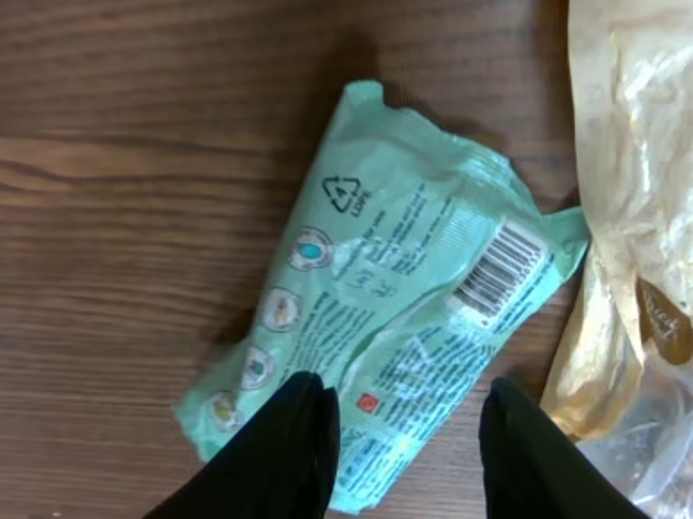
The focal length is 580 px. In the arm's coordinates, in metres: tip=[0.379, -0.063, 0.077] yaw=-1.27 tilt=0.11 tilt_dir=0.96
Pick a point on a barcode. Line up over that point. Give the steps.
Barcode: at (500, 267)
Where the gripper would land: (411, 264)
Gap right in the image ~ 0.021 m
Gap up in the image ~ 0.000 m
Image right, in the arm's axes = (cos(yaw), sin(yaw)) = (cos(-1.27), sin(-1.27)) = (0.296, -0.955)
Image up, in the arm's axes = (-sin(yaw), cos(yaw)) = (0.955, 0.296)
Move = gap right * image right + gap up * image up = 0.021 * (0.296, -0.955) + 0.000 * (0.955, 0.296) = (0.006, -0.020) m
New position = tip + move = (0.379, -0.063) + (0.006, -0.020) = (0.385, -0.083) m
Length of the move = sqrt(0.006**2 + (-0.020)**2) = 0.021 m
Lined up to begin with (within 0.02 m)? 0.021 >= 0.02, so no
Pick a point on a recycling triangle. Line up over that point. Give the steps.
Recycling triangle: at (348, 194)
Where the gripper would land: (411, 264)
Gap right in the image ~ -0.016 m
Gap up in the image ~ 0.016 m
Image right, in the arm's axes = (cos(yaw), sin(yaw)) = (cos(-1.27), sin(-1.27)) = (0.296, -0.955)
Image up, in the arm's axes = (-sin(yaw), cos(yaw)) = (0.955, 0.296)
Move = gap right * image right + gap up * image up = -0.016 * (0.296, -0.955) + 0.016 * (0.955, 0.296) = (0.011, 0.020) m
New position = tip + move = (0.379, -0.063) + (0.011, 0.020) = (0.390, -0.043) m
Length of the move = sqrt(0.011**2 + 0.020**2) = 0.023 m
Lined up to begin with (within 0.02 m)? 0.023 >= 0.02, so no
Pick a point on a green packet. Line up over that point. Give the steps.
Green packet: at (400, 305)
Where the gripper would land: (411, 264)
Gap right in the image ~ -0.003 m
Gap up in the image ~ -0.011 m
Image right, in the arm's axes = (cos(yaw), sin(yaw)) = (cos(-1.27), sin(-1.27)) = (0.296, -0.955)
Image up, in the arm's axes = (-sin(yaw), cos(yaw)) = (0.955, 0.296)
Move = gap right * image right + gap up * image up = -0.003 * (0.296, -0.955) + (-0.011) * (0.955, 0.296) = (-0.011, 0.000) m
New position = tip + move = (0.379, -0.063) + (-0.011, 0.000) = (0.368, -0.063) m
Length of the move = sqrt((-0.011)**2 + 0.000**2) = 0.011 m
Lined up to begin with (within 0.02 m)? 0.011 < 0.02, so yes
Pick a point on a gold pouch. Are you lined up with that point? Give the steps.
Gold pouch: at (686, 90)
Where the gripper would land: (411, 264)
Gap right in the image ~ 0.058 m
Gap up in the image ~ 0.044 m
Image right, in the arm's axes = (cos(yaw), sin(yaw)) = (cos(-1.27), sin(-1.27)) = (0.296, -0.955)
Image up, in the arm's axes = (-sin(yaw), cos(yaw)) = (0.955, 0.296)
Move = gap right * image right + gap up * image up = 0.058 * (0.296, -0.955) + 0.044 * (0.955, 0.296) = (0.059, -0.042) m
New position = tip + move = (0.379, -0.063) + (0.059, -0.042) = (0.438, -0.105) m
Length of the move = sqrt(0.059**2 + (-0.042)**2) = 0.072 m
Lined up (within 0.02 m)? 0.072 >= 0.02, so no
